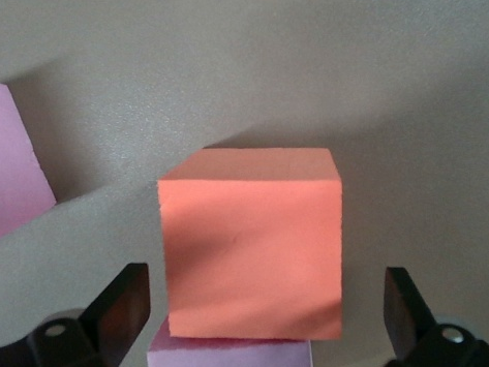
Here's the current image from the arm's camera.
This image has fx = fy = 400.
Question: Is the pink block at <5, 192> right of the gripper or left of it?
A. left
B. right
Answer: A. left

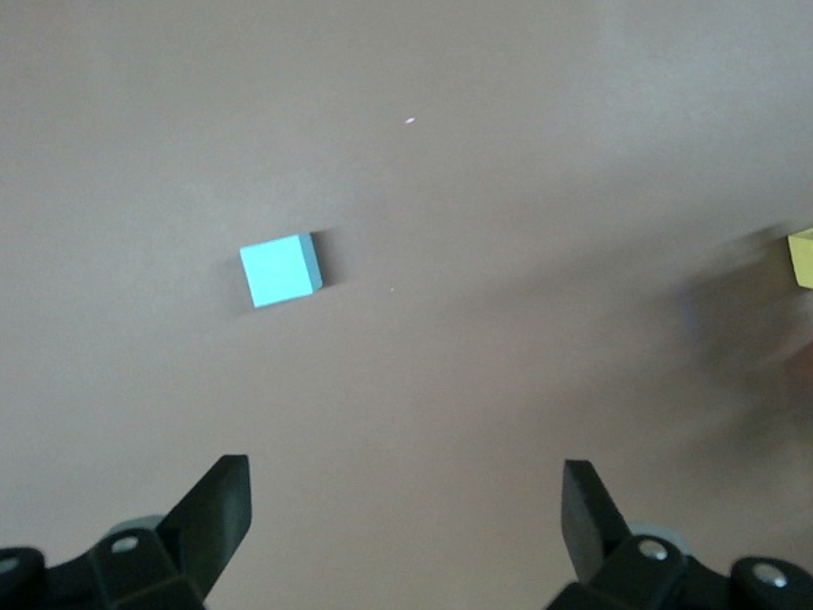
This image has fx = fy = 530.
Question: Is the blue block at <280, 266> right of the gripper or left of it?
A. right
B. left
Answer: B. left

